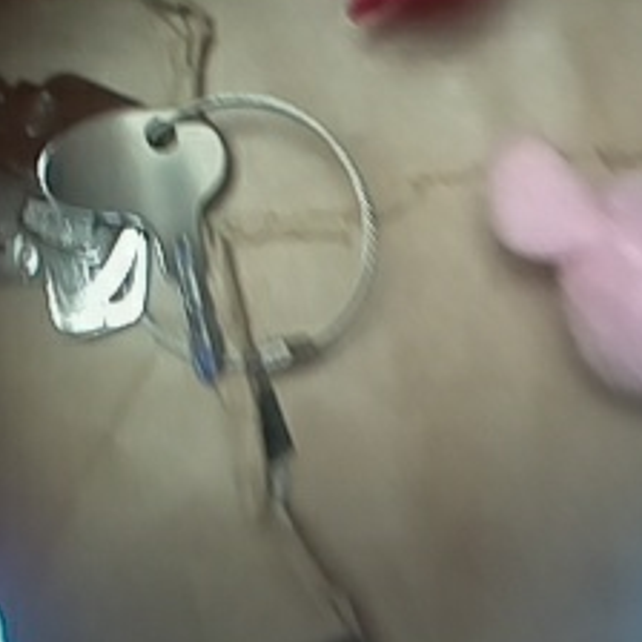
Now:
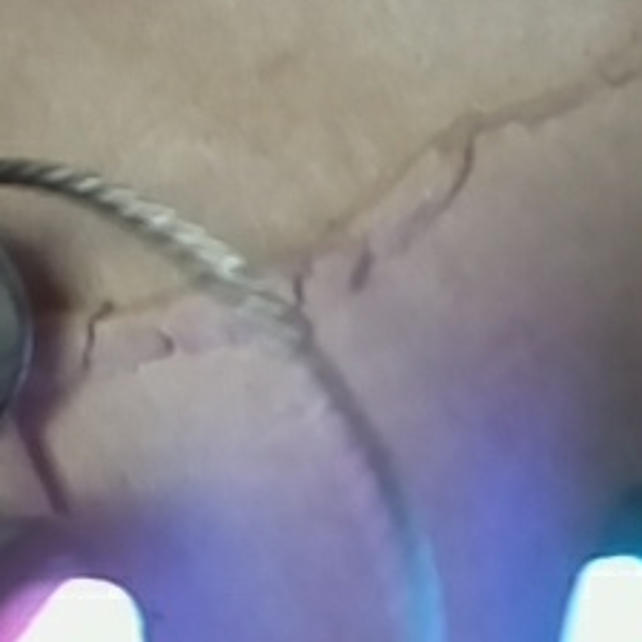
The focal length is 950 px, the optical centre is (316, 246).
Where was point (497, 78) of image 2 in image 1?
[437, 163]
